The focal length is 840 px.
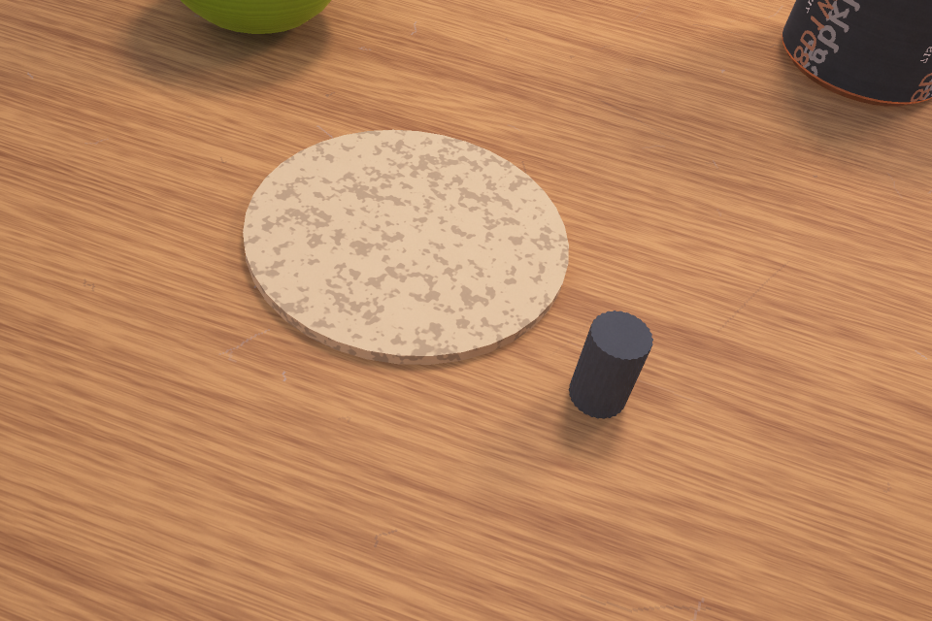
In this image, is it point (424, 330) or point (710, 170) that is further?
point (710, 170)

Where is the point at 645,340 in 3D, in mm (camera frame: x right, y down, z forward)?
(47, 8, 220)

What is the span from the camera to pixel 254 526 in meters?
0.201

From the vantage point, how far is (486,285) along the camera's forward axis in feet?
0.847

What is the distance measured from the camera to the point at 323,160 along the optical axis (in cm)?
28.8

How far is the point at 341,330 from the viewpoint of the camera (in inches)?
9.42

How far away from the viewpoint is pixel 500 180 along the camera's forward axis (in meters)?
0.292

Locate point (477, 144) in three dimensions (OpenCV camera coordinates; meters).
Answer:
(0.004, -0.062, 0.311)

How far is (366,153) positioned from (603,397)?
0.125 metres

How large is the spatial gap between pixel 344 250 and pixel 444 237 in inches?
1.29

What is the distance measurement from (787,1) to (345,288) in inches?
11.81

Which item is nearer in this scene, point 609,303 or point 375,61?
point 609,303

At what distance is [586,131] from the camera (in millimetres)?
325

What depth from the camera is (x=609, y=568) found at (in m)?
0.205

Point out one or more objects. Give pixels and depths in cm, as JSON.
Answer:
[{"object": "cap", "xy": [610, 364], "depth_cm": 21.7}]

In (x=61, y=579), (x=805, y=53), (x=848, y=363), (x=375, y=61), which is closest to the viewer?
(x=61, y=579)

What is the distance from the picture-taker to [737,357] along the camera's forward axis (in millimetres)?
256

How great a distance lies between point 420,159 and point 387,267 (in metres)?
0.055
